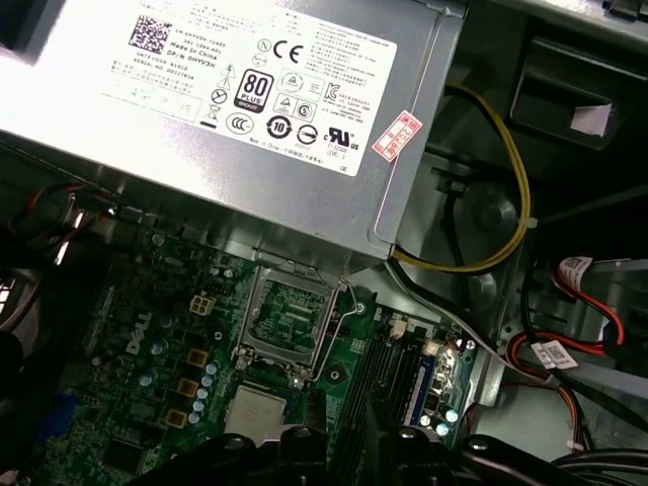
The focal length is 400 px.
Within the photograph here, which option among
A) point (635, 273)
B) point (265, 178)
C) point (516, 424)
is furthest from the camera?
point (516, 424)

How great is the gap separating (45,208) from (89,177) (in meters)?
0.039

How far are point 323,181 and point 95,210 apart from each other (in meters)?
0.160

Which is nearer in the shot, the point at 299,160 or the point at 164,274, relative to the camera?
the point at 299,160

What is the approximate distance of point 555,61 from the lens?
4.69 inches

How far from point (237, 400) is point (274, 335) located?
4.3 centimetres

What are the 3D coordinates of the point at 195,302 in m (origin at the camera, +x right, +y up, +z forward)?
(-0.078, -0.033, 0.246)

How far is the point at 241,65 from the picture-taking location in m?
0.115

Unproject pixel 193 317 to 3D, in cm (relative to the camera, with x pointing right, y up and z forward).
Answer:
(-7.9, -4.2, 24.5)

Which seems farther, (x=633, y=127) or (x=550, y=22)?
(x=633, y=127)

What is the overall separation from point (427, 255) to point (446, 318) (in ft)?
0.138

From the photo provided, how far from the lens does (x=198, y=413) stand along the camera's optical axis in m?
0.236

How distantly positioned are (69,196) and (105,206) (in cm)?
3.3

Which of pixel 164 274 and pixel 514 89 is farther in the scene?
pixel 164 274

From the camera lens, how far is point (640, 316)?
0.257 metres

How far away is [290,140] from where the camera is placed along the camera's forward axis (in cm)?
11.3

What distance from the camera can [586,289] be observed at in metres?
0.203

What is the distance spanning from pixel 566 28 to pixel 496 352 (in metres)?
0.178

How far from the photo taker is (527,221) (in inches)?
7.49

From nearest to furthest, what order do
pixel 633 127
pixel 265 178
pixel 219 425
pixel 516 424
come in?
pixel 265 178, pixel 633 127, pixel 219 425, pixel 516 424

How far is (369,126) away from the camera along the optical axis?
114 mm

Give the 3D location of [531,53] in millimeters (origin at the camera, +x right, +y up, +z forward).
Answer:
(63, 59, 119)

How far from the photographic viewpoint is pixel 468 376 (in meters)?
0.247
